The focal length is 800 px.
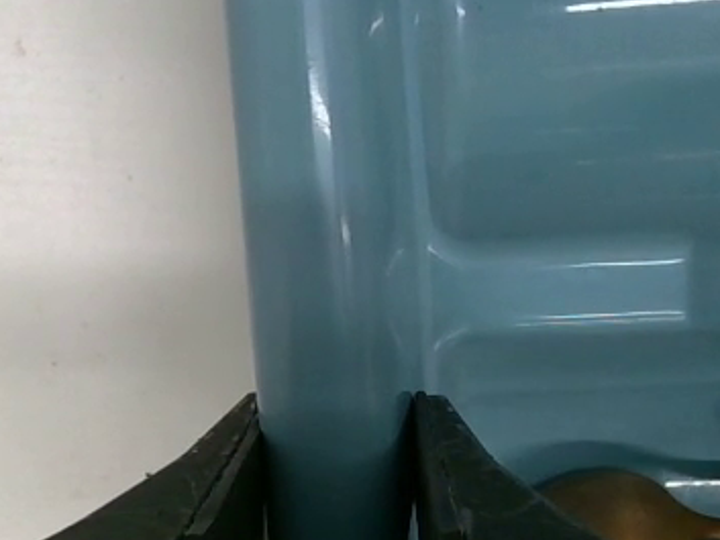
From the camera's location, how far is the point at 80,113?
215mm

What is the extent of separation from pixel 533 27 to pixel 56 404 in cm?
16.0

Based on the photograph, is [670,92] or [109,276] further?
[109,276]

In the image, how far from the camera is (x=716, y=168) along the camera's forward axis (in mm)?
189

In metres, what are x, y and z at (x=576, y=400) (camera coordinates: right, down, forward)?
(0.053, 0.032, 0.195)

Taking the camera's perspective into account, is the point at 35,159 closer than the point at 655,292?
No

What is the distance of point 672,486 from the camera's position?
0.640 feet

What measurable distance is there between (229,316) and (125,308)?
29 millimetres

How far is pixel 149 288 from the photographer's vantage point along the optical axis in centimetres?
21.6

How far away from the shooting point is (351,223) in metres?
0.116

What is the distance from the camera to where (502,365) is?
19.5cm

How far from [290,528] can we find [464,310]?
0.089 meters

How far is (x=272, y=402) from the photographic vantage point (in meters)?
0.120

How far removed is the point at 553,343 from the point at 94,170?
12.8 centimetres

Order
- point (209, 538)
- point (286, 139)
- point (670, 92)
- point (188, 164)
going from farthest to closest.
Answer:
1. point (188, 164)
2. point (670, 92)
3. point (286, 139)
4. point (209, 538)

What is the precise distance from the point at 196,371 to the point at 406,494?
106 millimetres

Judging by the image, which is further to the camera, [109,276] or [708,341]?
[109,276]

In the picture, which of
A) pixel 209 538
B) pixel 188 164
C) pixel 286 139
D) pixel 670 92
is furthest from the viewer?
pixel 188 164

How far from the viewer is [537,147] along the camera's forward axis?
193 millimetres

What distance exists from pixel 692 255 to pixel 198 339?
0.421 feet

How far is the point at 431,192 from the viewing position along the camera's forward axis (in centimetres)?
19.4

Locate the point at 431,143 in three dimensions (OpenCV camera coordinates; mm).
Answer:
(17, -30, 193)

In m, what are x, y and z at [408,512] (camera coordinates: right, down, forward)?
(0.008, 0.039, 0.125)
